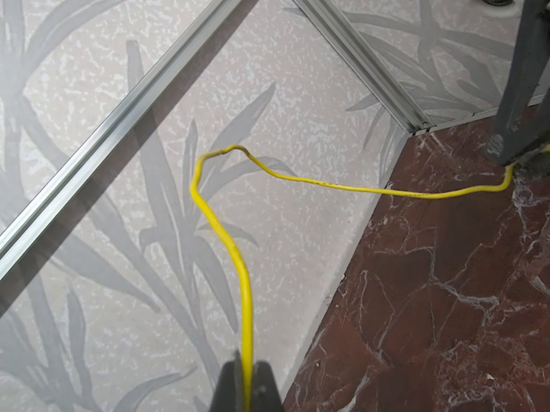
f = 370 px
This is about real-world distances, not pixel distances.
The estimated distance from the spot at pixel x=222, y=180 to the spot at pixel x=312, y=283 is 0.21 m.
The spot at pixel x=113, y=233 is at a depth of 0.47 m.
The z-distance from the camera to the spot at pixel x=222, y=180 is 0.55 m.
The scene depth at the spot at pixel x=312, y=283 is 0.62 m.
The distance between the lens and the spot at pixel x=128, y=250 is 0.48 m.
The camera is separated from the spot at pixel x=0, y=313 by 0.41 m.
